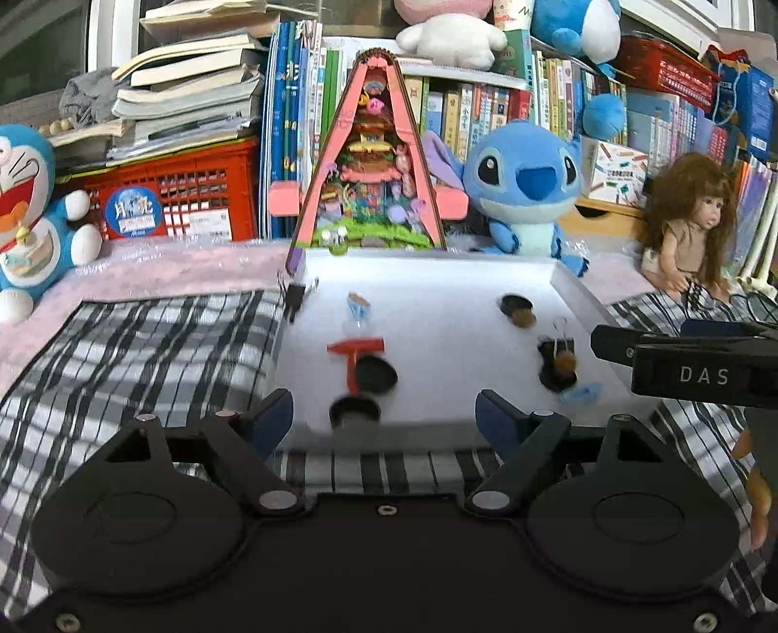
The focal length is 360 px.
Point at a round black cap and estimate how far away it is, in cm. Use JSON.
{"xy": [354, 410], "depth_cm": 23.4}
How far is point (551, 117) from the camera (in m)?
0.481
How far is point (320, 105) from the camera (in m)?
0.402
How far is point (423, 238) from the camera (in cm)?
40.2
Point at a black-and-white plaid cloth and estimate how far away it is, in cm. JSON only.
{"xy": [146, 350], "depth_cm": 27.1}
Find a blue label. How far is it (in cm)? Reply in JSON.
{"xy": [359, 307], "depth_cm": 33.4}
